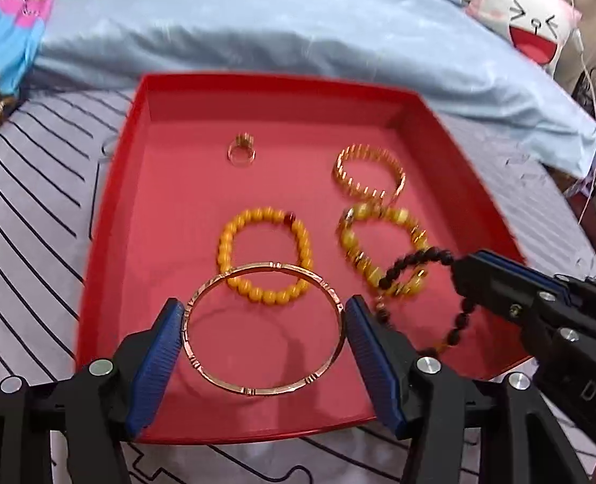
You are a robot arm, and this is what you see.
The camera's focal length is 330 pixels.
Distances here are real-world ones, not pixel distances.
Estimate the distance that separates the spot at 463,217 and the spot at 424,312. Reply in plain English.
Answer:
A straight line from the spot at 463,217 to the spot at 424,312 would be 8.3 cm long.
Which one is closer to the lens, the spot at 194,196 or the spot at 488,186, in this image? Reply in plain English.
Answer:
Comparing the spot at 194,196 with the spot at 488,186, the nearer to the camera is the spot at 194,196.
What's the range from the camera to the spot at 486,264? Reply in plain English.
Answer:
The z-distance from the camera to the spot at 486,264 is 12.3 cm.
the spot at 424,312 further from lens than the spot at 534,266
Reply YES or NO.
Answer:
NO
Measure how much further back the spot at 463,217 is relative to the spot at 446,449. Reply in plain English.
Answer:
In this image, the spot at 463,217 is behind the spot at 446,449 by roughly 17.5 cm.
What is the direct line distance between the spot at 194,196 and the spot at 488,186? Reply in plain English.
Answer:
A string stretched from the spot at 194,196 to the spot at 488,186 would measure 27.5 cm.
